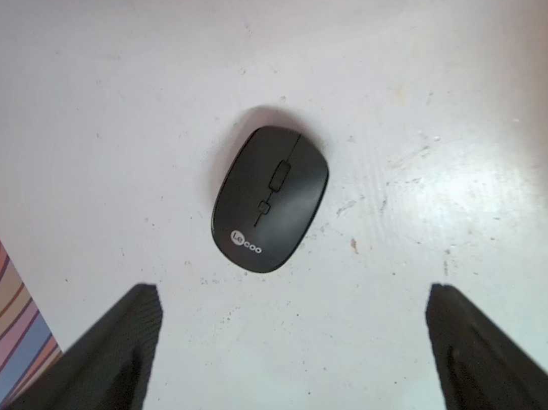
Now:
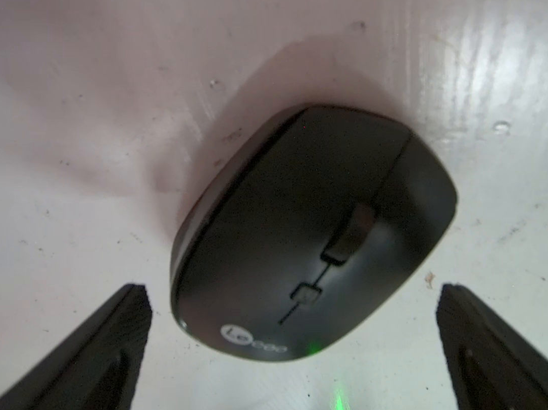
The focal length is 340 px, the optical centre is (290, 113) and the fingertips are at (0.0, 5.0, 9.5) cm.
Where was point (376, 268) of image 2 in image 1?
[294, 197]
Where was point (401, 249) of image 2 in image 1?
[304, 190]
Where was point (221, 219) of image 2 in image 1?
[232, 173]
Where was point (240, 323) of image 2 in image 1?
[238, 228]
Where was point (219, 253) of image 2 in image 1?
[230, 189]
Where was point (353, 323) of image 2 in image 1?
[292, 244]
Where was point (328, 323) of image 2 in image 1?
[277, 231]
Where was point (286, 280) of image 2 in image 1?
[255, 200]
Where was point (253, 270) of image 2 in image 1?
[243, 196]
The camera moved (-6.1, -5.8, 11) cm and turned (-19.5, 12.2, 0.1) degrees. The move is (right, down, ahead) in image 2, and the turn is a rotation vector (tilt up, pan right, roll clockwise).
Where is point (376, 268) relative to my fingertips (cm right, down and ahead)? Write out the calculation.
In image 1: (294, 197)
Lens distortion: small
With the camera's turn undone = (294, 197) rotated by (19.5, -12.2, -0.1) degrees = (221, 80)
Disparity in y = 80 - 268 = -188 px
Pixels from centre = 80 - 113 = -33 px
Depth = (focal length × move down - pixels from centre × move ahead) / disparity = (340 × (-5.8) - (-33) × 11) / (-188) = (-1972 - (-363)) / (-188) = -1609 / (-188) = 8.6 cm
Right of the camera ≈ 2.2 cm
Down from the camera ≈ 3.7 cm
From the fingertips = (right, down, depth) - fingertips = (2.2, 3.7, 8.6) - (0.0, 5.0, 9.5) = (2.2, -1.3, -0.9) cm
If I closed now, would that point be between the fingertips? maybe
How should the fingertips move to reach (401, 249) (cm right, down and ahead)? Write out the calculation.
In image 1: (304, 190)
Lens distortion: small
With the camera's turn undone = (304, 190) rotated by (19.5, -12.2, -0.1) degrees = (231, 73)
Disparity in y = 73 - 249 = -176 px
Pixels from centre = 73 - 113 = -40 px
Depth = (focal length × move down - pixels from centre × move ahead) / disparity = (340 × (-5.8) - (-40) × 11) / (-176) = (-1972 - (-440)) / (-176) = -1532 / (-176) = 8.7 cm
Right of the camera ≈ 2.9 cm
Down from the camera ≈ 3.3 cm
From the fingertips = (right, down, depth) - fingertips = (2.9, 3.3, 8.7) - (0.0, 5.0, 9.5) = (2.9, -1.7, -0.8) cm
If I closed now, would that point be between the fingertips? no
